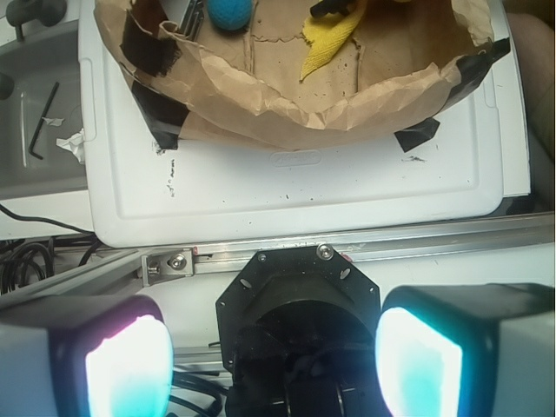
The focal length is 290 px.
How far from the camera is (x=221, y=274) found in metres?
0.288

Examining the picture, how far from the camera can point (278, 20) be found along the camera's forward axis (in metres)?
0.263

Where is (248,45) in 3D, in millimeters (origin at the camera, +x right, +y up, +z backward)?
(-15, 158, -265)

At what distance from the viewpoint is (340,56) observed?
264 mm

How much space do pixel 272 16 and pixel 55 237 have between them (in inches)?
12.81

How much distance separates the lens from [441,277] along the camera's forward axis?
276 mm

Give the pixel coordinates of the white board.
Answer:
(304, 186)

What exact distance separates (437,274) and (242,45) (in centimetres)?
29.2

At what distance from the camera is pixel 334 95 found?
0.263 meters

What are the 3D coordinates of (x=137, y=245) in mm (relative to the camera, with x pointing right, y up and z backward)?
(-124, -32, -279)

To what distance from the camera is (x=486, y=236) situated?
0.272m

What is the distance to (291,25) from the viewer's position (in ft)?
0.861

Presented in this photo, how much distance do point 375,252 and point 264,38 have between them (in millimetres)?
230

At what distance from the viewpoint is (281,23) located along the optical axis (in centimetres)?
26.3

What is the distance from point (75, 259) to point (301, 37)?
326 mm
